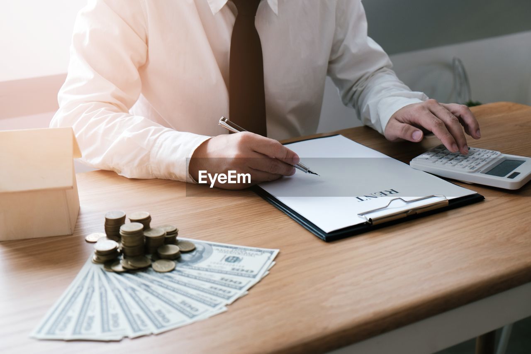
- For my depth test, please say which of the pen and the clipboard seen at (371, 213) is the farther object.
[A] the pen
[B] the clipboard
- [A]
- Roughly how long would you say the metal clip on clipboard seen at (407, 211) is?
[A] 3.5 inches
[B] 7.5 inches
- [A]
